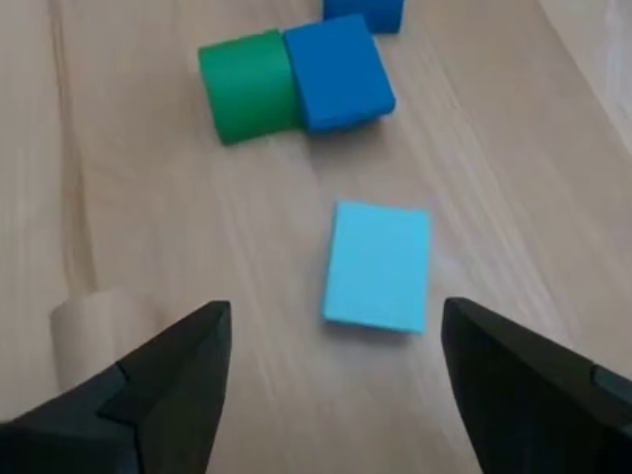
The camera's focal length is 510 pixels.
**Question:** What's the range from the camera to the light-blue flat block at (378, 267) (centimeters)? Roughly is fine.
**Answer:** Looks like 15 centimeters.

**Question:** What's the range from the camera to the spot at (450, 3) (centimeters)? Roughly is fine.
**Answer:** Looks like 20 centimeters.

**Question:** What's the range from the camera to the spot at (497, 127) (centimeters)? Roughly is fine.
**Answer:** Looks like 18 centimeters.

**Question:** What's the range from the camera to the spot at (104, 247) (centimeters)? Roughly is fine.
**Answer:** Looks like 17 centimeters.

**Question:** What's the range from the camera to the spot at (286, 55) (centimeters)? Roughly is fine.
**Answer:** Looks like 17 centimeters.

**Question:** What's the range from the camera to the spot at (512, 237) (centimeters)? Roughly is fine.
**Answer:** Looks like 17 centimeters.

